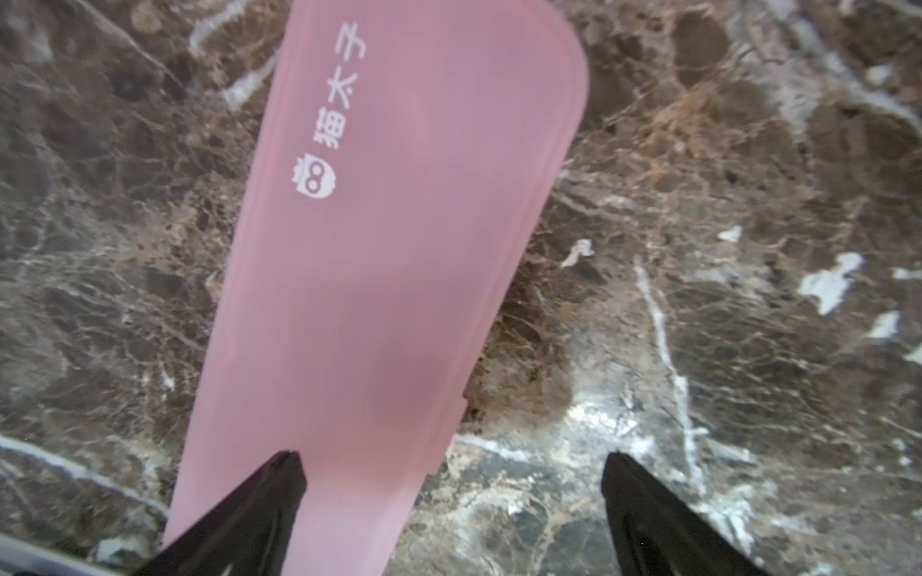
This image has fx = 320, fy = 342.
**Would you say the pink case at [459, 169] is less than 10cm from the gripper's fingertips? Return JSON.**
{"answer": true}

